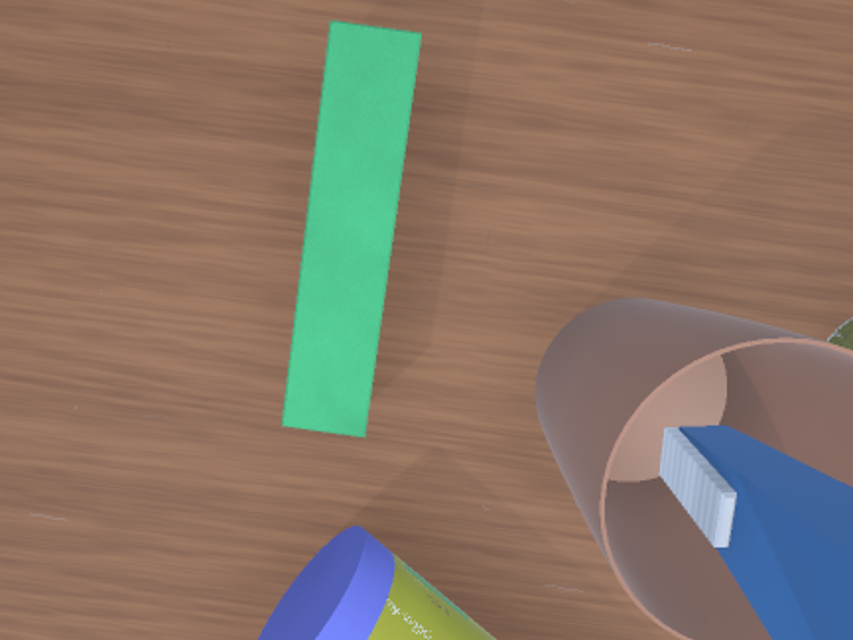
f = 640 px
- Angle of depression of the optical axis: 79°
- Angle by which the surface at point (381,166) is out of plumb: 90°
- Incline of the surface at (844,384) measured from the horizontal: 88°
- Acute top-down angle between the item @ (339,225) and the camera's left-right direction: 81°
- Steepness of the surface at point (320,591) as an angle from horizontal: 90°
